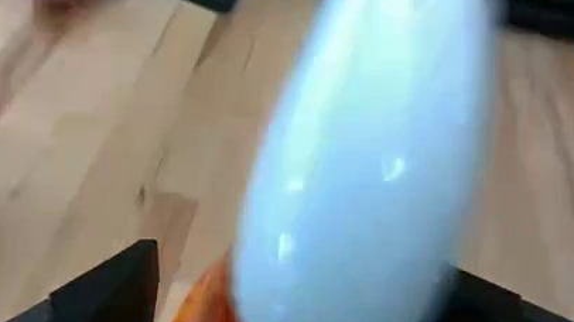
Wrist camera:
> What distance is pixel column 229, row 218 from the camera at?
~37cm
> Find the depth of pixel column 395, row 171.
~7cm
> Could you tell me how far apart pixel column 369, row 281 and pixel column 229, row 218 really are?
~31cm
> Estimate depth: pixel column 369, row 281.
~7cm
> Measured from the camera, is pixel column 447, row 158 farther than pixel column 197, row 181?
No
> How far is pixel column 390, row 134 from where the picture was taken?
~7cm
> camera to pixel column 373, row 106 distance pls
~7cm
